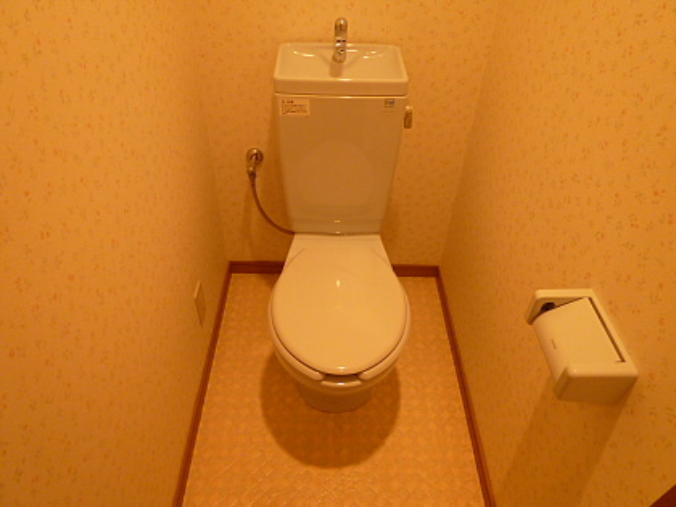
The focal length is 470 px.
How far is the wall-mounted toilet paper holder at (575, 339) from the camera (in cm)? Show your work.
Edge pixels: (561, 289), (604, 404)
True span ≈ 19.4 cm
Span in pixels = sqrt((604 - 561)^2 + (404 - 289)^2) = 123 px
Depth = focal length * true span / span in pixels = 470 * 19.4 / 123 = 74.1 cm
